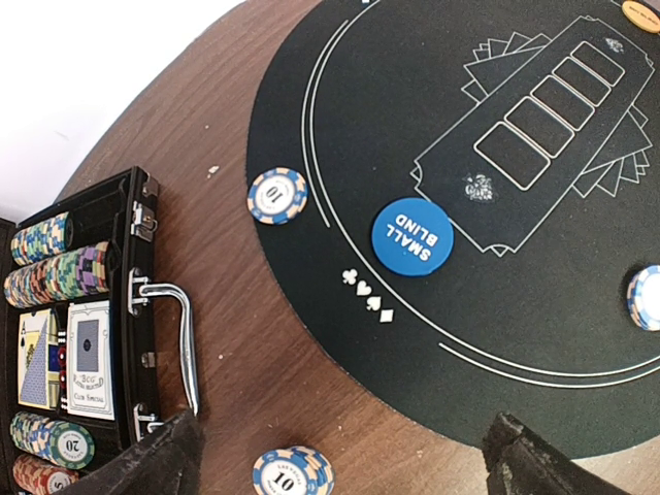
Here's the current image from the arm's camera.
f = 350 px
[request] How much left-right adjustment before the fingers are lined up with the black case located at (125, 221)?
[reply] Left 16.2 centimetres
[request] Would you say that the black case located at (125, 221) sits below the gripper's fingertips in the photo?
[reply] No
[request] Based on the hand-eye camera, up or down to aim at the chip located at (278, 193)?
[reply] Up
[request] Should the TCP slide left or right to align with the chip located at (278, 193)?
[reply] Left
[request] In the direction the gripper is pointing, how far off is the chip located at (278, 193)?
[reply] 15.7 centimetres
